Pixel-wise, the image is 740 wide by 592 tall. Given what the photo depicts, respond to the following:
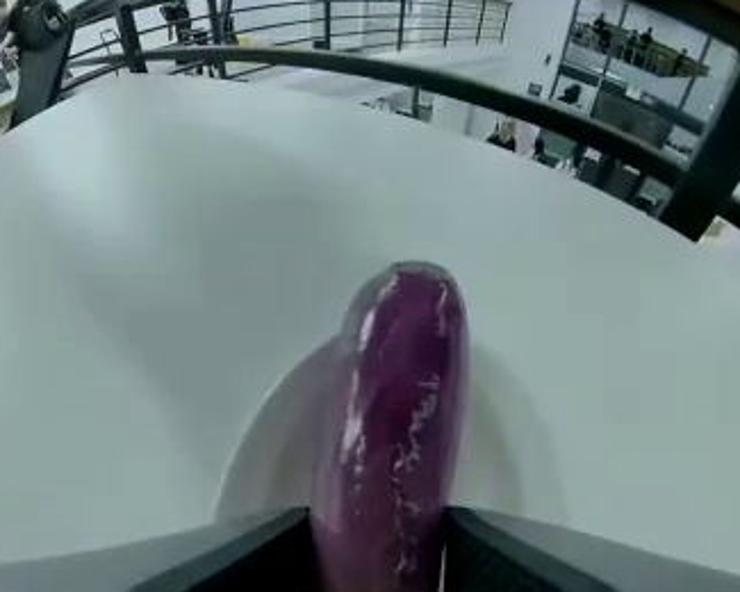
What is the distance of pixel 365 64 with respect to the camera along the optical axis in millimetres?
494

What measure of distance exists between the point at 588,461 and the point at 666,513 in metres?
0.05

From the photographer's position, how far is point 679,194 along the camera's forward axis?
0.34m

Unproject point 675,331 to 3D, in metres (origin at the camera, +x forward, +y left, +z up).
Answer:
(0.193, -0.216, -0.018)

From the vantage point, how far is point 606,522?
0.380 ft

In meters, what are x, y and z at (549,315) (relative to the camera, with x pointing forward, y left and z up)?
(0.199, -0.112, -0.010)

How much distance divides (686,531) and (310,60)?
724mm

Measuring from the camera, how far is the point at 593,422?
151mm

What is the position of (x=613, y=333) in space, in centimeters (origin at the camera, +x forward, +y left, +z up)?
(19.1, -15.7, -2.0)

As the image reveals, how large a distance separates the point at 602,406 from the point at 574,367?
1.06 inches

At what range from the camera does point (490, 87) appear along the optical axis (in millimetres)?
411

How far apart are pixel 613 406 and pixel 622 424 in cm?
1.1

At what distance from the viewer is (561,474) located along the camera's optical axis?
0.13 m

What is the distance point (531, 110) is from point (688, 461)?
423 millimetres

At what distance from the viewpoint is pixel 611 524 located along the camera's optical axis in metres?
0.12

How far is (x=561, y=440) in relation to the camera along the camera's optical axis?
145 millimetres

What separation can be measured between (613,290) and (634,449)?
0.390ft

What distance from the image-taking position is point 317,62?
0.54 metres
